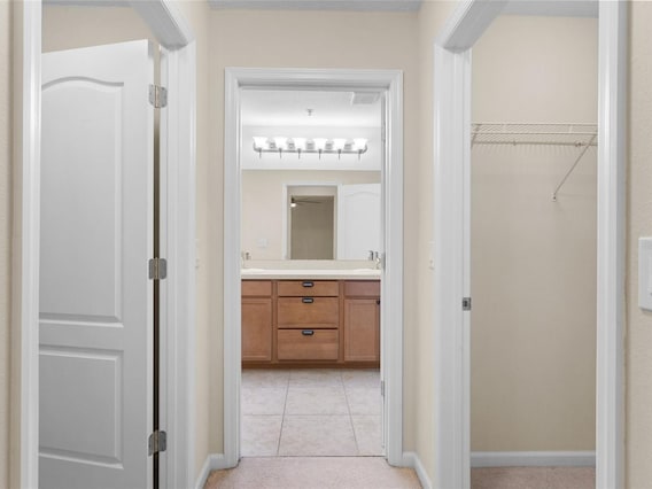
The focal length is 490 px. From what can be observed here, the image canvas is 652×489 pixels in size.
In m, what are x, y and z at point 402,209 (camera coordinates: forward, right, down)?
(2.53, 0.39, -0.18)

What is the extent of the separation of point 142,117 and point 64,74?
0.39 m

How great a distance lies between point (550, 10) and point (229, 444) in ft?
8.96

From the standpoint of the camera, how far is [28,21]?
0.87m

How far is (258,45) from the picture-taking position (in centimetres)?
253

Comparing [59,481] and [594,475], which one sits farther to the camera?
[594,475]

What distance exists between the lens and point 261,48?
253 cm

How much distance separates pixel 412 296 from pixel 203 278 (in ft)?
3.46

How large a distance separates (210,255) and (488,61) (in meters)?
1.73

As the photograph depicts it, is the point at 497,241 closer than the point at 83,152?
No

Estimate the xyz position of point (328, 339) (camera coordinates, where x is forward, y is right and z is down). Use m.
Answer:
(4.26, 0.02, 0.82)

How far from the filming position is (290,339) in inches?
167

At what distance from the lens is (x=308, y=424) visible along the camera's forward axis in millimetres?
3116

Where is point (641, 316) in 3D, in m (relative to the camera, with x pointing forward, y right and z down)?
(0.82, 0.52, 0.12)

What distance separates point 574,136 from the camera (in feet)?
8.44

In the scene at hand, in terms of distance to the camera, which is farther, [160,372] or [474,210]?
[474,210]

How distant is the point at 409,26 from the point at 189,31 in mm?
1152

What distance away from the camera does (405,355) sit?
101 inches

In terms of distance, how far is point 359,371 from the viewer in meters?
4.31

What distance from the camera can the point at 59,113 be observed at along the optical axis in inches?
77.8

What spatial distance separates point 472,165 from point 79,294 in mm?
1944
